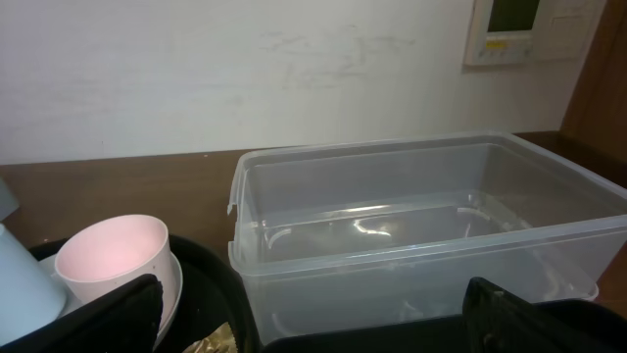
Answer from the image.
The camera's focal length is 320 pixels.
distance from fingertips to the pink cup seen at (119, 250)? approx. 23.8 cm
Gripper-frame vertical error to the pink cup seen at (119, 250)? 9.8 cm down
